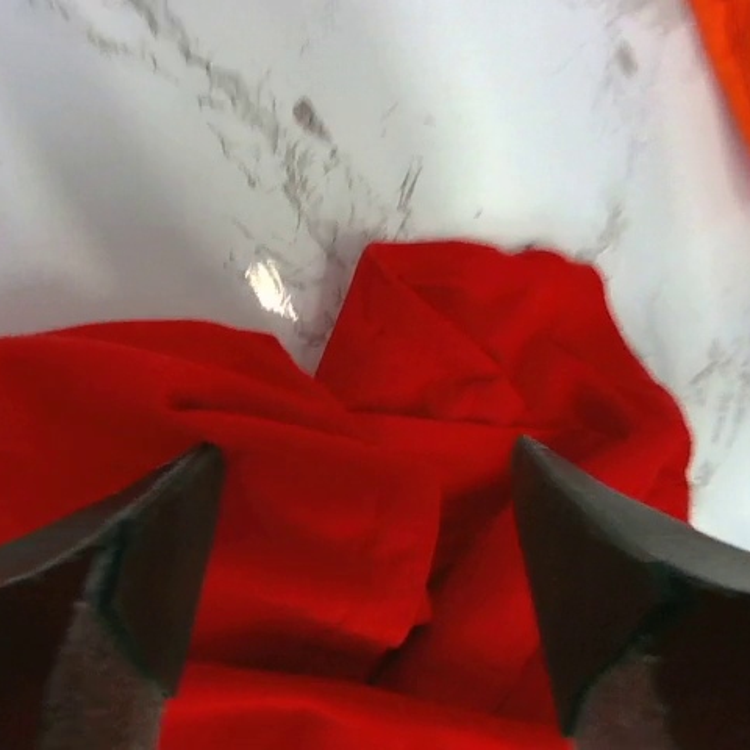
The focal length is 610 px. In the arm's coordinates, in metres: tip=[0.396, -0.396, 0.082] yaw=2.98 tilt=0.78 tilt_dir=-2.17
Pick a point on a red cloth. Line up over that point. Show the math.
Red cloth: pixel (366, 621)
Where the gripper would land: (360, 451)
Error right in the image ≈ 0.000 m
Error up in the image ≈ -0.044 m
Image right, in the arm's axes = (cos(yaw), sin(yaw)) = (cos(2.98), sin(2.98)) = (-0.987, 0.161)
Image up, in the arm's axes = (-sin(yaw), cos(yaw)) = (-0.161, -0.987)
Move = error right × image right + error up × image up = 0.000 × (-0.987, 0.161) + (-0.044) × (-0.161, -0.987) = (0.007, 0.043) m
Target = tip + move = (0.396, -0.396) + (0.007, 0.043) = (0.403, -0.353) m
Length of the move = √(0.007² + 0.043²) = 0.044 m
Lined up already (within 0.02 m)? 0.044 ≥ 0.02, so no
